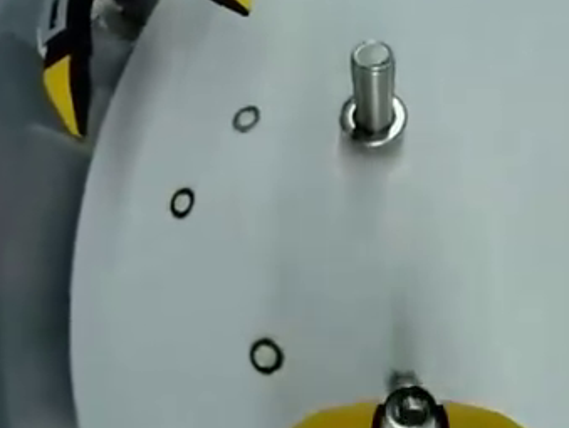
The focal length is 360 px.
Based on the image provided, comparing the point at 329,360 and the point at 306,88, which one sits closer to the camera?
the point at 329,360

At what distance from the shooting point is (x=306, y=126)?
0.700ft

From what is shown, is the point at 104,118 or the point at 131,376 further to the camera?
the point at 104,118

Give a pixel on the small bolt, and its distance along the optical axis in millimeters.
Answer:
(408,407), 112 millimeters

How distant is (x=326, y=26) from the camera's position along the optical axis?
237 mm

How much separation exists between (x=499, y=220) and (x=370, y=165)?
7.9 cm

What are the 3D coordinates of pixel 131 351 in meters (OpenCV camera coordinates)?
(-0.105, 0.082, 0.205)

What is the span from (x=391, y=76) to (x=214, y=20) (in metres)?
0.201

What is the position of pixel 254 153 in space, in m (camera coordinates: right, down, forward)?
(-0.020, -0.037, 0.217)

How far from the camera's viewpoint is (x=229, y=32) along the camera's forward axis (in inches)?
10.29

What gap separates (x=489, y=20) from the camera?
20.8cm

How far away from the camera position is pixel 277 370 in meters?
0.176

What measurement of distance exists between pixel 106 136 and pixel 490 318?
301mm

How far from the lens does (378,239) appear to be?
0.595ft

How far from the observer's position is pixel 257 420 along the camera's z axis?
172 mm

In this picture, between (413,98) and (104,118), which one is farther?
(104,118)

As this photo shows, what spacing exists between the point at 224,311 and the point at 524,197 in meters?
0.182

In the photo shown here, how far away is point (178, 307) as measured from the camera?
0.202 metres
